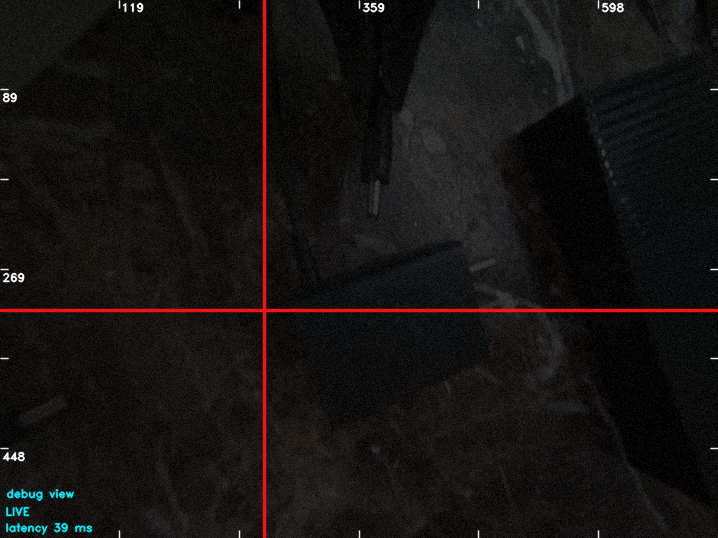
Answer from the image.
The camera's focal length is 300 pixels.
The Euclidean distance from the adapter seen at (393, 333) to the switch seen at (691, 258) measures 11.3 cm.
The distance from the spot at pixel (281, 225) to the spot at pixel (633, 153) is 11.9 cm.
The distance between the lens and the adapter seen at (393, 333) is 7.8 cm.
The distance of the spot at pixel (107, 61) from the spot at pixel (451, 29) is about 11.5 cm.
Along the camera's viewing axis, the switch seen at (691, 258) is 10.0 cm out.
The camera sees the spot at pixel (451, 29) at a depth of 11.4 cm.
